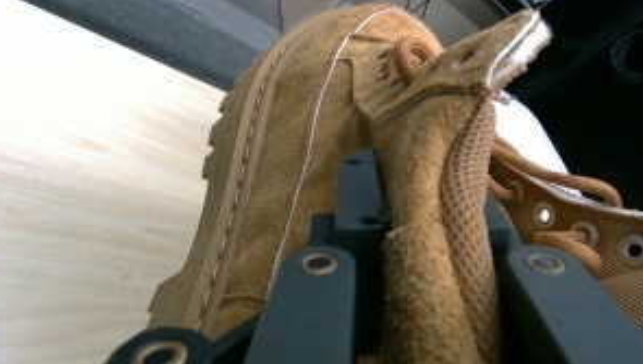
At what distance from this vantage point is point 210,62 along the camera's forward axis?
1499mm

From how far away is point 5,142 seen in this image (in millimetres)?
303

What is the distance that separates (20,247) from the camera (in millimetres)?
279

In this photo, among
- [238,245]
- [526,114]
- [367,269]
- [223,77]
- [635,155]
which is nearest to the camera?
[367,269]

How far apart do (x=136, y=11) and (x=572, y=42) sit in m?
1.26

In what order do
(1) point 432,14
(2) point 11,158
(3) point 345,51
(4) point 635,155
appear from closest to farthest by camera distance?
(3) point 345,51
(2) point 11,158
(4) point 635,155
(1) point 432,14

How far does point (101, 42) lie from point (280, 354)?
0.41 metres

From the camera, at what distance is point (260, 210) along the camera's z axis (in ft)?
0.46

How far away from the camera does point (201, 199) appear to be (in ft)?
1.24

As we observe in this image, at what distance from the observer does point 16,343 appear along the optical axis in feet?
0.84

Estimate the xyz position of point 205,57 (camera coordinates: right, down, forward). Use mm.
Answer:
(-357, -389, 1492)

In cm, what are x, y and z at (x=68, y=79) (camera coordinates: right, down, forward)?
(-18.3, -7.5, 35.7)

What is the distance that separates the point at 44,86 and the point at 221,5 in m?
1.48

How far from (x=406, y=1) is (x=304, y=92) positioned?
1597 millimetres

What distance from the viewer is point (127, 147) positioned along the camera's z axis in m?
0.36

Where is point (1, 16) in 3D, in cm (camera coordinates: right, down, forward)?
(-22.6, -11.8, 34.9)

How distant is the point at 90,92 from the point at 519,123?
384 mm

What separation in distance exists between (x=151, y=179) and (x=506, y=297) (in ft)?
1.07

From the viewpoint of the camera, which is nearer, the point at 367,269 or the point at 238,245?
the point at 367,269

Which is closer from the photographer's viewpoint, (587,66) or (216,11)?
(587,66)

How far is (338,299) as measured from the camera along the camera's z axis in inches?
2.53

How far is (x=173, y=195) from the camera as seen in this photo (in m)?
0.36

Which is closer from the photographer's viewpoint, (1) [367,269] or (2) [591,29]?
(1) [367,269]
